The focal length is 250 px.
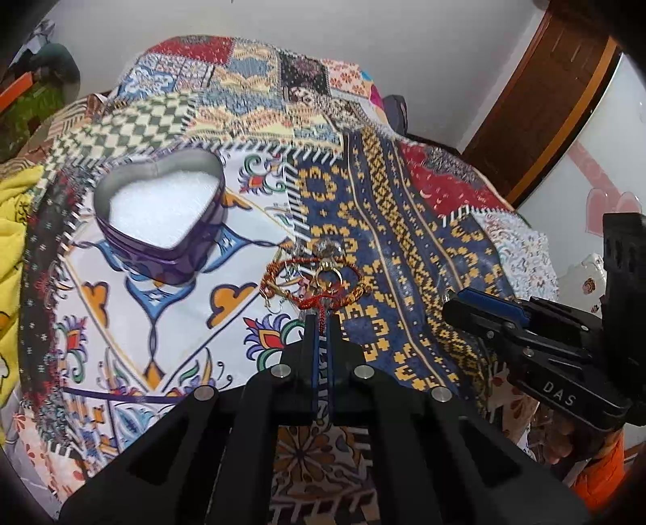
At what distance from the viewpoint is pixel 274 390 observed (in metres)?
0.067

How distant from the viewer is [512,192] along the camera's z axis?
89.2 cm

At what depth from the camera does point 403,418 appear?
53 millimetres

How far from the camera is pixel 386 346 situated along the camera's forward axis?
147 mm

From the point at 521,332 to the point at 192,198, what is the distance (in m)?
0.209

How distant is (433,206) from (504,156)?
1.799 m

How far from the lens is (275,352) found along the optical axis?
0.406ft

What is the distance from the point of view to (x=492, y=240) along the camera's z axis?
0.195 m

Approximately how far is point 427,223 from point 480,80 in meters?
1.990

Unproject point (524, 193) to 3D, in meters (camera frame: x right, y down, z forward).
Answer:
(0.930, -0.310, 0.842)

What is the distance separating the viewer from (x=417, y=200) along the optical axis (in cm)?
25.8

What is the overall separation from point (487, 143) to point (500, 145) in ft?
0.462

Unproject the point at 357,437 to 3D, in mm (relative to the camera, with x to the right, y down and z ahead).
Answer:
(16, 86, 98)

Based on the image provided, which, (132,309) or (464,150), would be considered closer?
(132,309)

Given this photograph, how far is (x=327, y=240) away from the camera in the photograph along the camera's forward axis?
0.619 ft

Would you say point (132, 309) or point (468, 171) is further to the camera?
point (468, 171)

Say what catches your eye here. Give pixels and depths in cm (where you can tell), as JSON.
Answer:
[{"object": "yellow cloth", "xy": [14, 226]}, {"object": "purple heart-shaped tin", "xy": [162, 220], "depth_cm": 12.5}]
